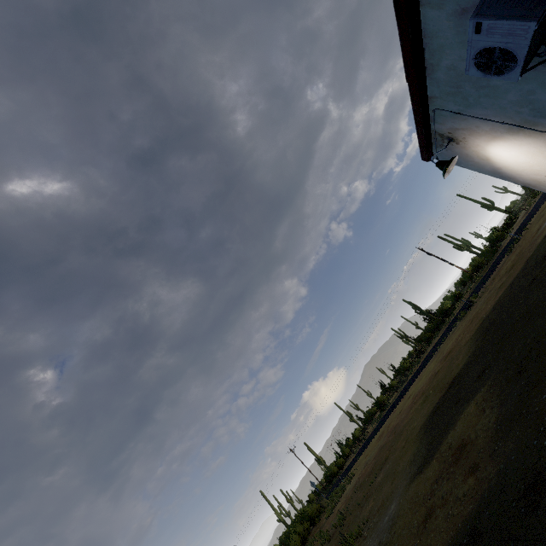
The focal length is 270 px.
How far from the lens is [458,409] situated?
9.79 metres

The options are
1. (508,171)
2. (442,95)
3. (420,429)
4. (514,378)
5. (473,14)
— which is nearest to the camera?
(473,14)

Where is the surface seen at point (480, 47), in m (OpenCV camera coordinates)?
(2.11, -2.29, 2.77)

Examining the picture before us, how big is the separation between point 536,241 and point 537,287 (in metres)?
8.11

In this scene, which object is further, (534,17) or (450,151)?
(450,151)

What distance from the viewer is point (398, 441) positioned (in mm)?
16641

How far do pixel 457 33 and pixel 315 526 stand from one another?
34.3 meters

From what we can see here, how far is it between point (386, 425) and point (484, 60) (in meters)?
29.5

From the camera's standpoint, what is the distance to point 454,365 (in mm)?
15305

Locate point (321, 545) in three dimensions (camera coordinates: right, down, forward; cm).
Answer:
(329, 1858, 1861)

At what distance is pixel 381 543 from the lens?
8.61 meters

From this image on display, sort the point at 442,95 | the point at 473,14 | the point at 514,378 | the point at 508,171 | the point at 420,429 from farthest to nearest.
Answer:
the point at 420,429 > the point at 514,378 > the point at 508,171 > the point at 442,95 > the point at 473,14

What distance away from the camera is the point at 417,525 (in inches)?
280

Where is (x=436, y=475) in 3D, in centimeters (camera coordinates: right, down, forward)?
(473, 587, 790)

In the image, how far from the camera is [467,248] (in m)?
60.6

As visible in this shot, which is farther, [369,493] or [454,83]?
[369,493]

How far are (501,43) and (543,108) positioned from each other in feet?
5.77

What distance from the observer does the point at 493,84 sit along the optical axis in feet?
12.1

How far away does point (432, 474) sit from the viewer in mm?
8211

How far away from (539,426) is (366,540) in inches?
373

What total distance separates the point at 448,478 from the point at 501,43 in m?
9.10

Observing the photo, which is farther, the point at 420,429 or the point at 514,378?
the point at 420,429

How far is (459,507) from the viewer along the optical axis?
5793 mm
